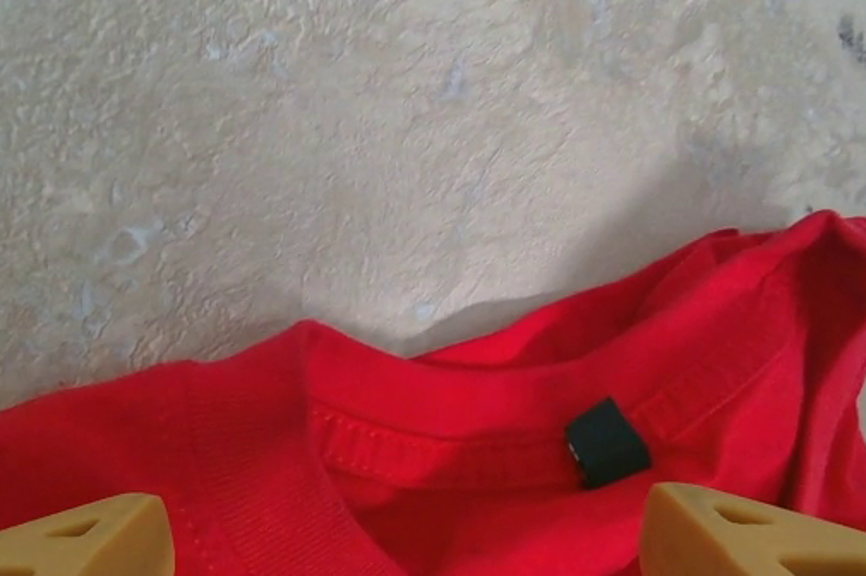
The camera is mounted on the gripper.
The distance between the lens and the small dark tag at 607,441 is 15cm.
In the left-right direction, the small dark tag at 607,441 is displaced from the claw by 5cm right.
